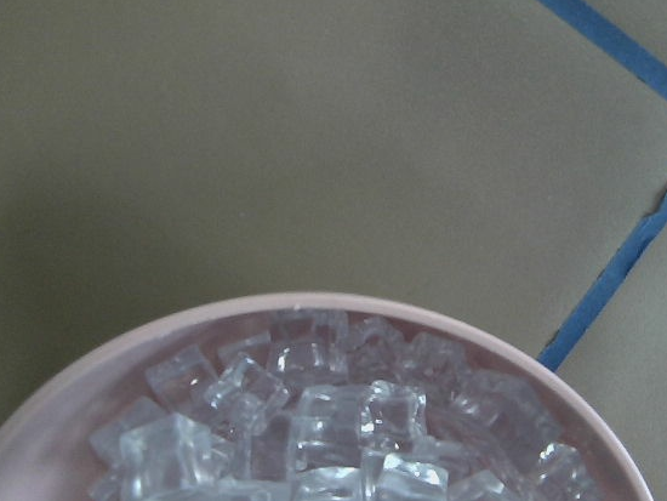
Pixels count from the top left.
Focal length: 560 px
### Guess how far the spot at pixel (241, 414) is from the lens. In mm, please. Use a full sentence.
Along the camera's viewing axis, the spot at pixel (241, 414) is 181 mm out.

### The spot at pixel (12, 244) vs the spot at pixel (262, 314): how much deeper into the scene is the first in mm? Use a full sentence.
The front-to-back separation from the spot at pixel (262, 314) back to the spot at pixel (12, 244) is 43 mm.

### What's the distance to the spot at pixel (479, 142) from the camera position in mm? Use a full sentence.
The picture puts the spot at pixel (479, 142) at a depth of 227 mm.

### What distance separates the spot at pixel (35, 385) from the camera in mm? Use a full sentence.
The spot at pixel (35, 385) appears at a camera distance of 240 mm.

### Looking at this photo, what's the depth of the spot at pixel (485, 312) in mm? Use a full sentence.
The spot at pixel (485, 312) appears at a camera distance of 237 mm.

### I'd like the distance from the camera to the spot at pixel (22, 392). In mm, please. Use a full sentence.
From the look of it, the spot at pixel (22, 392) is 240 mm from the camera.

